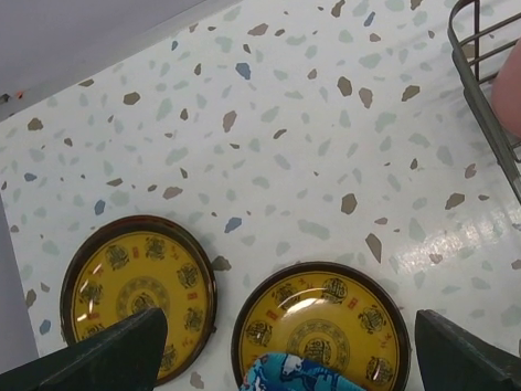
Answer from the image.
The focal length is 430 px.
Hey, the gripper's getting a bit close to the yellow plate at (x=140, y=262) — which way should it scoot sideways to line up?
1) left
2) right

1

Moving the gripper 30cm ahead, are its fingertips carried past the yellow plate at (x=140, y=262)?
1) Yes
2) No

1

